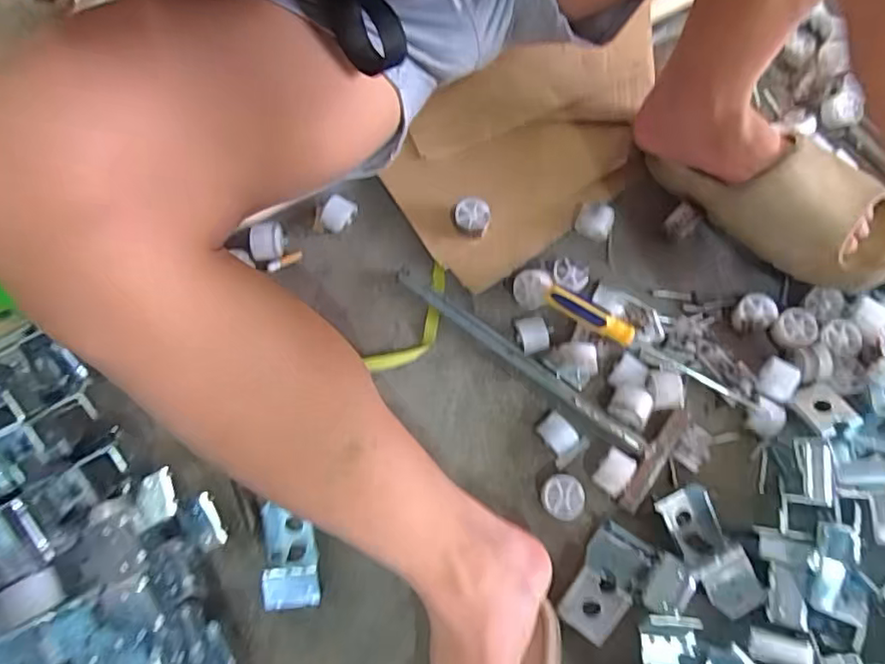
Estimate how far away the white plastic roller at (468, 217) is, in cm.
61.1
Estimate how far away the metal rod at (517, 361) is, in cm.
58.7
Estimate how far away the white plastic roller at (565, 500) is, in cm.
54.5
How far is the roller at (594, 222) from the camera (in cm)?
62.2
